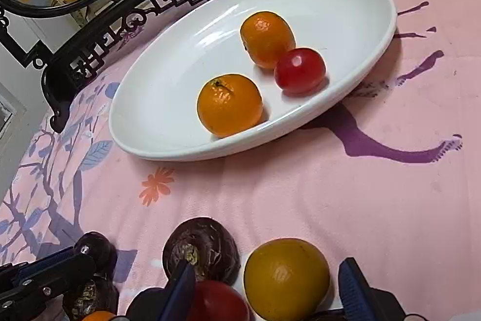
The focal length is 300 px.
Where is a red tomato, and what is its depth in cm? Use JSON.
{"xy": [300, 71], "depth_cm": 17.3}
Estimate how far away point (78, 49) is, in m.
0.374
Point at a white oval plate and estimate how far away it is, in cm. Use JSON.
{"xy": [347, 0], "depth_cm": 22.7}
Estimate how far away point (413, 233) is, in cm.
12.7
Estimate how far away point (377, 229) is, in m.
0.135
